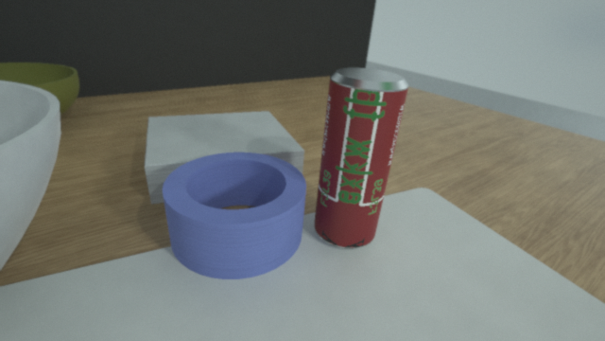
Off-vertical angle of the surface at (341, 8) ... 0°
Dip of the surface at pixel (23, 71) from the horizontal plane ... 84°
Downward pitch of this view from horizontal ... 28°
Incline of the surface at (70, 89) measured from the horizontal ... 81°
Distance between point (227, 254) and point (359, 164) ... 10.7 cm
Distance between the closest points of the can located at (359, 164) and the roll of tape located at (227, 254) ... 1.0 cm
